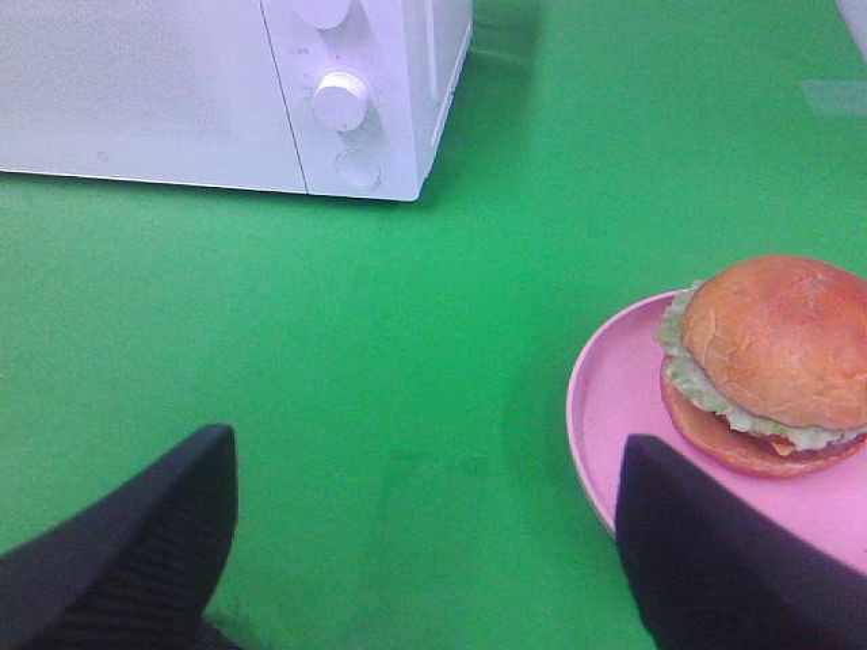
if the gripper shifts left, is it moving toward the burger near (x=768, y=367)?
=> No.
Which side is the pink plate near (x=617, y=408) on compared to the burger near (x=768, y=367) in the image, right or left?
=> Left.
